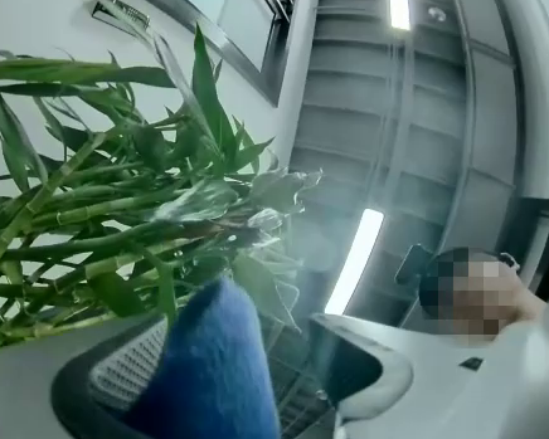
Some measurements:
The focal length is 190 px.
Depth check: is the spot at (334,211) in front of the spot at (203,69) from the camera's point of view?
nope
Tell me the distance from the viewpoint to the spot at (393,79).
approximately 1.86 meters
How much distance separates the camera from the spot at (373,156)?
approximately 2.14 meters
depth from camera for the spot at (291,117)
approximately 2.12 meters
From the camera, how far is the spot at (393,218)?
approximately 2.14 meters
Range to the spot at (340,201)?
approximately 2.34 meters
